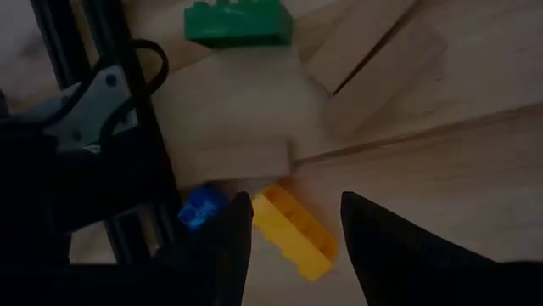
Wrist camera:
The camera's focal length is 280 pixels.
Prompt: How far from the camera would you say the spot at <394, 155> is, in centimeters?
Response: 17.6

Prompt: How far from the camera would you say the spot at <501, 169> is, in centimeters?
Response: 15.9

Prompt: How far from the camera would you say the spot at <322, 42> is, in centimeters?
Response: 17.5

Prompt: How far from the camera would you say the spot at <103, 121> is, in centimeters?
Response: 21.8

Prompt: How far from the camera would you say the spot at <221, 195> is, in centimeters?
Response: 21.5

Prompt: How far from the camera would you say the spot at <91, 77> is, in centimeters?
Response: 21.9

